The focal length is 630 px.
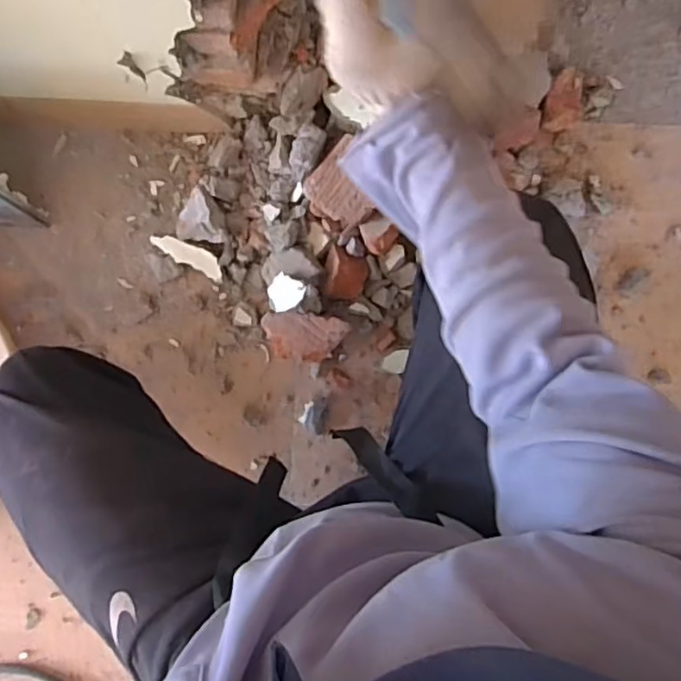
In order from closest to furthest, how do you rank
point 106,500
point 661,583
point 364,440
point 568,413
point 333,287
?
1. point 661,583
2. point 568,413
3. point 106,500
4. point 364,440
5. point 333,287

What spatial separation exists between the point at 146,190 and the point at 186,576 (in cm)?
48.7

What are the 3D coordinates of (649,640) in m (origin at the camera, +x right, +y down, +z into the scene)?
(0.102, 0.100, 0.215)

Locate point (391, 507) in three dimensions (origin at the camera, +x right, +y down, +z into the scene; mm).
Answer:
(40, 132, 499)

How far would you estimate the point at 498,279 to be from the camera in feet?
1.258

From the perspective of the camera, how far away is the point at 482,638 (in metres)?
0.236

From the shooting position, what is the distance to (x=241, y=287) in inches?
30.69

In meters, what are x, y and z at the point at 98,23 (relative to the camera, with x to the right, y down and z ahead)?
(-0.202, -0.265, 0.510)

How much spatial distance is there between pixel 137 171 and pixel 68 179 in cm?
8.9

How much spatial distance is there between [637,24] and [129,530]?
0.825 m

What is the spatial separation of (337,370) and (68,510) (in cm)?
36.7

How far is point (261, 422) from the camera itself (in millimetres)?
786

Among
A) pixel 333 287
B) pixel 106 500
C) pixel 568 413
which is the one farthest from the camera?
pixel 333 287

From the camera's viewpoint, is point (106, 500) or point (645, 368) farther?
point (645, 368)

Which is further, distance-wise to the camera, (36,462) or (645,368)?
(645,368)

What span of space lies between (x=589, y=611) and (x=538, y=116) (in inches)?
25.82

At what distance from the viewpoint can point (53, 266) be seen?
787mm

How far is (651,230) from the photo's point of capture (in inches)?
31.15

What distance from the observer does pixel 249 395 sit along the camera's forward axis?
2.578 feet

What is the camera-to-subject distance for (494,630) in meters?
0.236

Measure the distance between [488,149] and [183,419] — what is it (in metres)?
0.492

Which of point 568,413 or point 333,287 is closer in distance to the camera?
point 568,413

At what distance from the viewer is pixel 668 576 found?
23.6 cm
